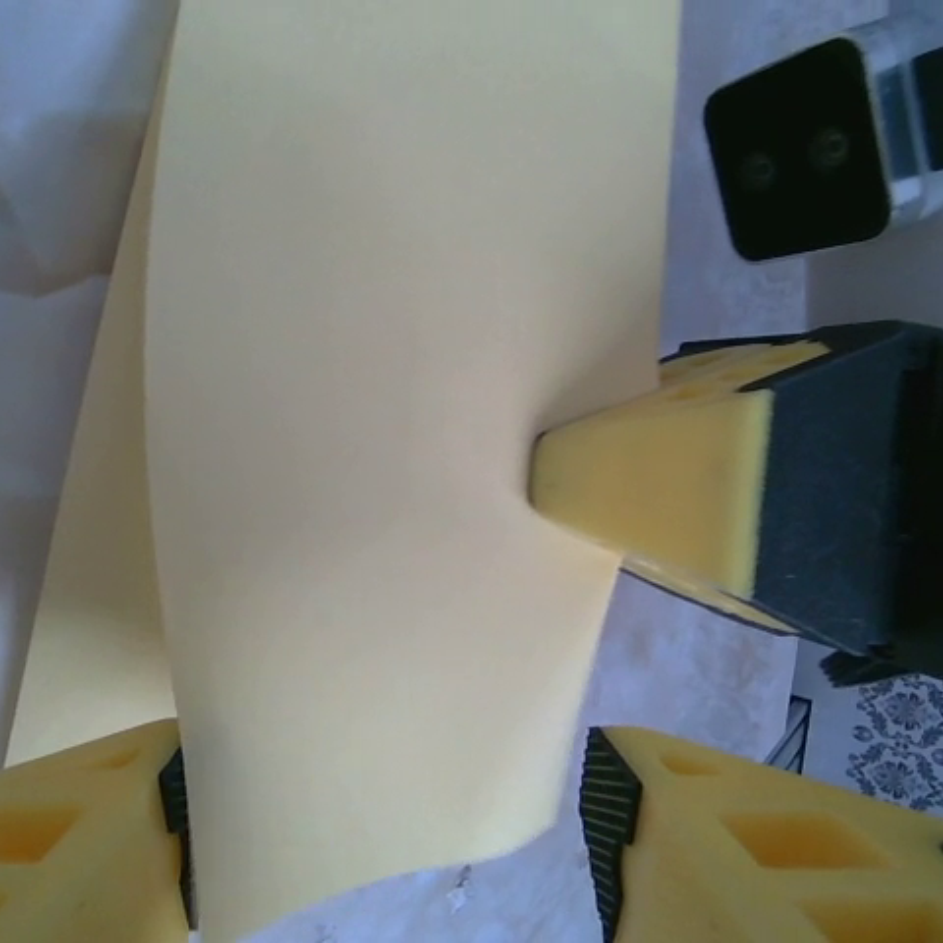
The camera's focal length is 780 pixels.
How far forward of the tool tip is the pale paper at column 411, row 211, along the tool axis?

~0.066 metres.

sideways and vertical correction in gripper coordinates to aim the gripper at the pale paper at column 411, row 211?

Right by 0.001 metres, then up by 0.055 metres.

